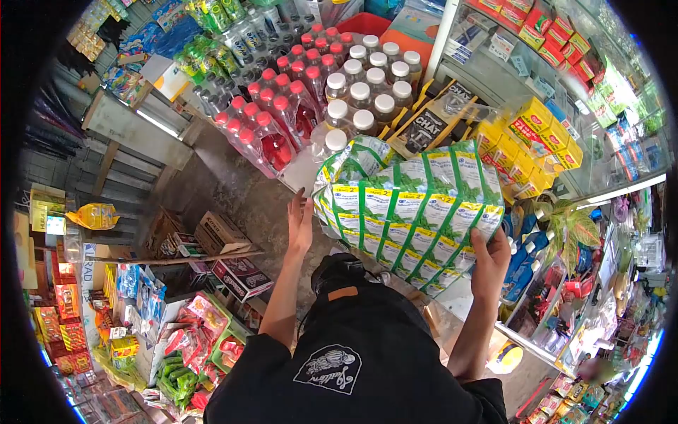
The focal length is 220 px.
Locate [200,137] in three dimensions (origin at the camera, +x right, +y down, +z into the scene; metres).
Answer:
(-1.550, -0.824, 1.773)

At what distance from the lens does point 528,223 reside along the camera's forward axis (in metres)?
0.39

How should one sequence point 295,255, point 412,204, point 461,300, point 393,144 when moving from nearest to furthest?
point 412,204 → point 393,144 → point 295,255 → point 461,300

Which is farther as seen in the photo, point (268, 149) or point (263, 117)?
point (268, 149)

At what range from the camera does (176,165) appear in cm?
163.8

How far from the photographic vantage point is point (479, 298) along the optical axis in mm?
300

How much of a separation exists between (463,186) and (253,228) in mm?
1616

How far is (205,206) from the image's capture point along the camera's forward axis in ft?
5.30

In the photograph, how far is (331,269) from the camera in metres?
0.70

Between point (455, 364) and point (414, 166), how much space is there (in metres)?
0.41

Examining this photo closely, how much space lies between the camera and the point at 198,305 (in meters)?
0.90

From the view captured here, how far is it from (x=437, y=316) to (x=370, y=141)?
132.6cm

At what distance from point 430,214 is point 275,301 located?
0.36 m

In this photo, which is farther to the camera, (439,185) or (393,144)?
(393,144)

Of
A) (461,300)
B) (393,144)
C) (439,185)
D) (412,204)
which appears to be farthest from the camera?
(461,300)

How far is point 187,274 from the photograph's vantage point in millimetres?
1152

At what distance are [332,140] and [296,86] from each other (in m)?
0.17

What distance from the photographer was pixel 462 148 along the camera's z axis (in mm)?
305

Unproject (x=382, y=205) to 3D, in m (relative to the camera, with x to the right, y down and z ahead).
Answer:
(0.051, -0.016, 0.327)

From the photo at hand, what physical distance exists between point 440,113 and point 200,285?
1477 mm

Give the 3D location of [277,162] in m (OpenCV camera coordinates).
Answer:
(-0.191, -0.145, 0.552)

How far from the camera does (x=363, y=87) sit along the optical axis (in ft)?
1.29

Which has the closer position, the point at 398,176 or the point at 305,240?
the point at 398,176
